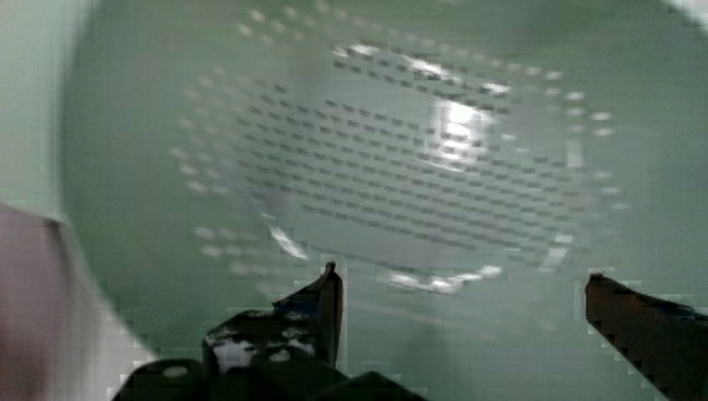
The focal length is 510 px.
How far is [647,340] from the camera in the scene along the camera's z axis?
5.43 inches

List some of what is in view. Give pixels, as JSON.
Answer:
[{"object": "perforated strainer", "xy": [401, 157]}]

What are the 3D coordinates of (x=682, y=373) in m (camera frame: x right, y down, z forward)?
(0.076, 0.042, 0.122)

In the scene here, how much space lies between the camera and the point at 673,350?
126 mm

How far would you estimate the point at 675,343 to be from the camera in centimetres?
12.5

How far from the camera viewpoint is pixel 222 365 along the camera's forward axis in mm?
102

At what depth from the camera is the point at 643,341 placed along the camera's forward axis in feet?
0.459

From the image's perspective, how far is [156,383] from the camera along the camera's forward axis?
0.307 ft

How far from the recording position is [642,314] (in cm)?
14.0

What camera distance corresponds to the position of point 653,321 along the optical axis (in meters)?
0.135

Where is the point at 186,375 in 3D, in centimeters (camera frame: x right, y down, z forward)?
(-3.2, 3.3, 9.5)
